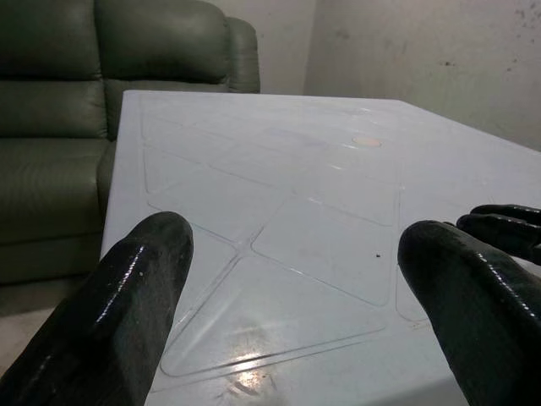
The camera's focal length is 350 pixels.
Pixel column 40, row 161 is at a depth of 1.012 meters.
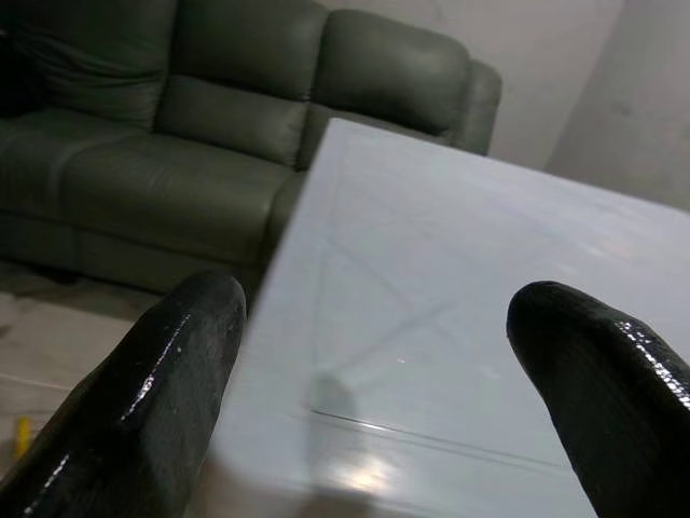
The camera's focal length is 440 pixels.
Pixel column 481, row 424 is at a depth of 0.213 meters.
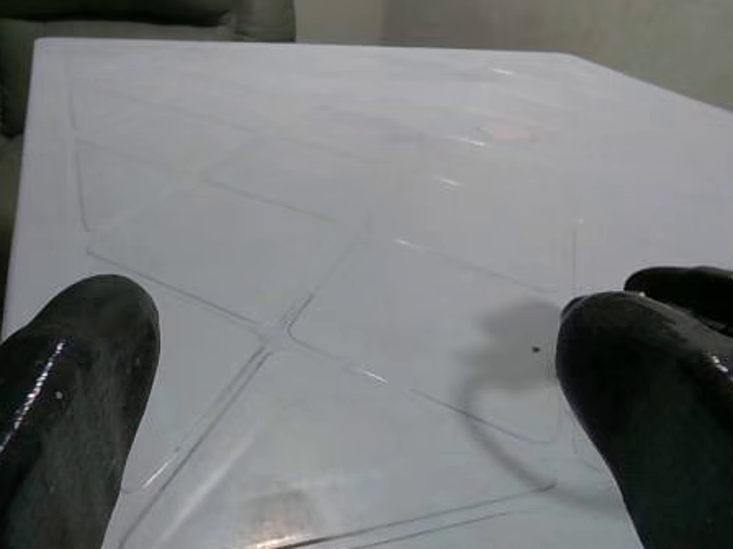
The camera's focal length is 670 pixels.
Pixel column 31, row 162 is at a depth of 0.392 meters.
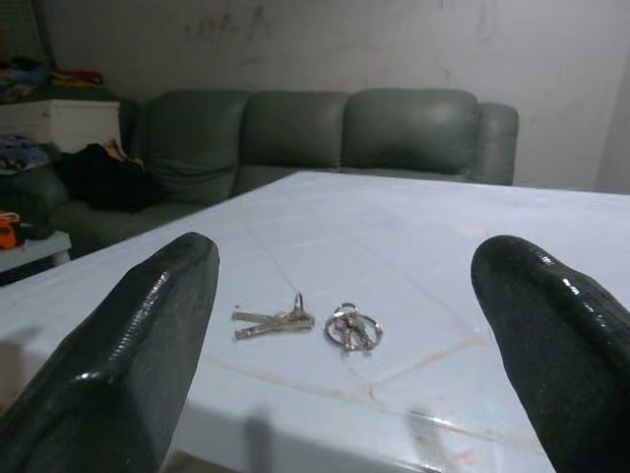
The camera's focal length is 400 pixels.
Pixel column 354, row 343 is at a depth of 0.272 meters.
